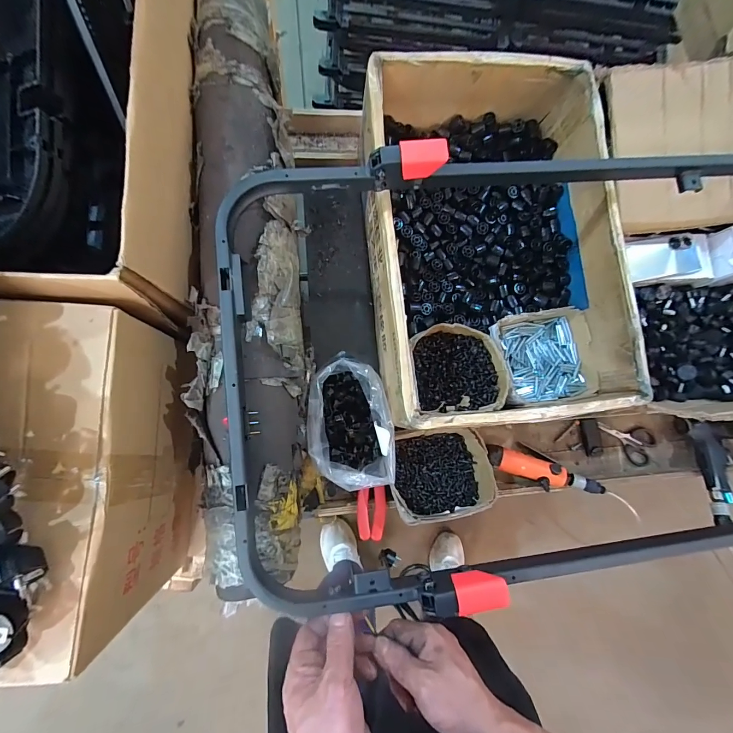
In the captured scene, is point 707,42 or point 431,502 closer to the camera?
point 431,502

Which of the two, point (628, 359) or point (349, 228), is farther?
point (349, 228)

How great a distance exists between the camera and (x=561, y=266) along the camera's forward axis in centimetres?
63.1

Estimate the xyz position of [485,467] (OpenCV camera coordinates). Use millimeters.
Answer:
(192, 162, 590)

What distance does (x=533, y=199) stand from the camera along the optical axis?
2.095ft

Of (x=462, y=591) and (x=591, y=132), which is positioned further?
(x=591, y=132)

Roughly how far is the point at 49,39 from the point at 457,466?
70.7cm

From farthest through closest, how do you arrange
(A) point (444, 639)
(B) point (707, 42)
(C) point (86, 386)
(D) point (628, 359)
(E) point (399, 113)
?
(B) point (707, 42)
(E) point (399, 113)
(D) point (628, 359)
(A) point (444, 639)
(C) point (86, 386)

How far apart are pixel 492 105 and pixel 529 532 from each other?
138.7 centimetres

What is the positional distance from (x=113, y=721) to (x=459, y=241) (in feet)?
5.846

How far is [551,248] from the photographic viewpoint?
63.4cm

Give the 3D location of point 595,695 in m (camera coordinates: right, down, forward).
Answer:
(0.965, 1.387, 1.549)

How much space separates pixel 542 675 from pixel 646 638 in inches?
19.15

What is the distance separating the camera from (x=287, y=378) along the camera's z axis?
46.0cm

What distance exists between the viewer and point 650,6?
1.136m

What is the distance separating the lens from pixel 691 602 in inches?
51.63

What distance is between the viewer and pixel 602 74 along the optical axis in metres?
0.606

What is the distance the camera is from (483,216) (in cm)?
64.4

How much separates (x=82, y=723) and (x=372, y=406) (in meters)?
1.536

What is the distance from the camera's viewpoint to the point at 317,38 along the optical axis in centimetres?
148.1

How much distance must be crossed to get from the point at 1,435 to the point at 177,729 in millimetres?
1434

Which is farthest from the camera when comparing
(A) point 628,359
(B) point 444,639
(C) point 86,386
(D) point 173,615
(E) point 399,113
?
(D) point 173,615

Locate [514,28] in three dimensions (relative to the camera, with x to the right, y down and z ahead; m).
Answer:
(0.418, -0.953, 1.035)
